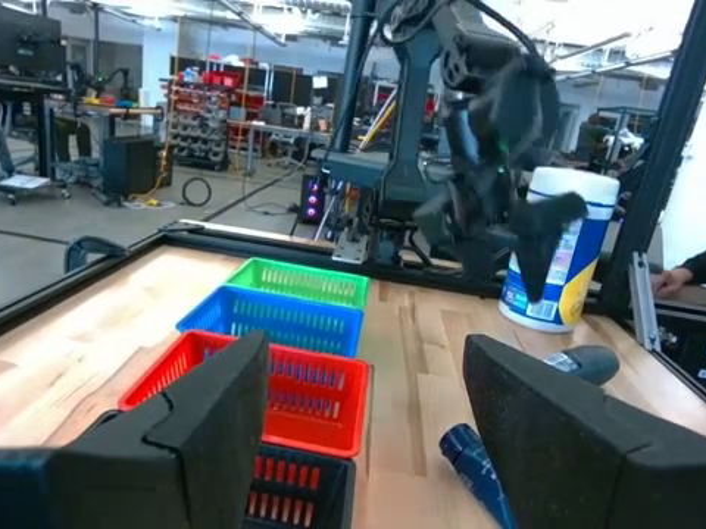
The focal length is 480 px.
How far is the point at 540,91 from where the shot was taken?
1.377 ft

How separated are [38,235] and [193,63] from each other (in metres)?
2.05

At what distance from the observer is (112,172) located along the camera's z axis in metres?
3.00

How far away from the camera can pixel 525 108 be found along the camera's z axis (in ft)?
1.36

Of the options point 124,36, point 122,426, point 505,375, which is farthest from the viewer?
point 124,36

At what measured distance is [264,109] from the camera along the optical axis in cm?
374.6

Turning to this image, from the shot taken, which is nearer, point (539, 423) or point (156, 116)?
point (539, 423)

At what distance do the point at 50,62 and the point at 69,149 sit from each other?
2.072 feet

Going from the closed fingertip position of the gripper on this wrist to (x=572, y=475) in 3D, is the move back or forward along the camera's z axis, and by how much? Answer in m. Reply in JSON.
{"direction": "back", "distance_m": 0.041}

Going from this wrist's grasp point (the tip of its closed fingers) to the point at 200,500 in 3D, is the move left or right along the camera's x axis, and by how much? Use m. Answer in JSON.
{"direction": "left", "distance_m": 0.024}

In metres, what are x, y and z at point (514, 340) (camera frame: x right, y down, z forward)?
(0.183, 0.087, 0.554)

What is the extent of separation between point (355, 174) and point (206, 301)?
36.4cm

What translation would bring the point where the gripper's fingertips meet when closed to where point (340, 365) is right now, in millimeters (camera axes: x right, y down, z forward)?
(-13, 55, 247)

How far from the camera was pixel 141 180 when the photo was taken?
3172mm

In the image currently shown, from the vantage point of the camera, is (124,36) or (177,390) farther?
(124,36)

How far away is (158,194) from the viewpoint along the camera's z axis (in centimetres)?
330.7

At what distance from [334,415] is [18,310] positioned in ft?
1.03

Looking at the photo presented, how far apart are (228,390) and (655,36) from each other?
4150 mm

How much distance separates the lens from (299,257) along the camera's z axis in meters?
0.70

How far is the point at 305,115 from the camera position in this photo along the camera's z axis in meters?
3.70

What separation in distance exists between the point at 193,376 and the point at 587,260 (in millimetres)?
579

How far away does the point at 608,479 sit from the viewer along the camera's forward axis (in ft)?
0.20

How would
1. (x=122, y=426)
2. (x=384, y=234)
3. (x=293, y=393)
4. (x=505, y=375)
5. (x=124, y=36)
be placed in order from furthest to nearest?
1. (x=124, y=36)
2. (x=384, y=234)
3. (x=293, y=393)
4. (x=505, y=375)
5. (x=122, y=426)

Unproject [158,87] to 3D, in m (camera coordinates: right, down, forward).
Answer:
(-1.568, -1.423, 3.728)

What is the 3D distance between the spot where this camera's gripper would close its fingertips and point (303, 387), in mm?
274

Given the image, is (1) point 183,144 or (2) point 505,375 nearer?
(2) point 505,375

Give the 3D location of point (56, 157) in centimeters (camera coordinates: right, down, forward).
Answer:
(-201.3, -72.4, 309.9)
